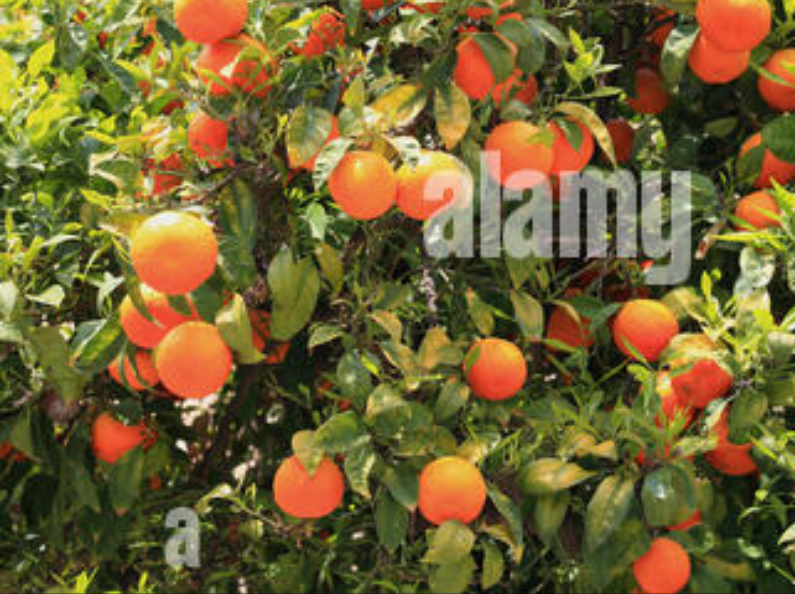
does the orange near [174, 253] sit further than 300 centimetres away from the lens Answer: no
What depth would a depth sensor at the camera report for pixel [199, 11], in cm? Don't use digits. Answer: one hundred forty-seven centimetres
300 centimetres — is the leaf near [291, 293] closer than that to the camera? Answer: yes
Work out how far pixel [199, 11] is from the orange near [174, 253]. Measure in cm. Don't use digits. Answer: twenty-three centimetres
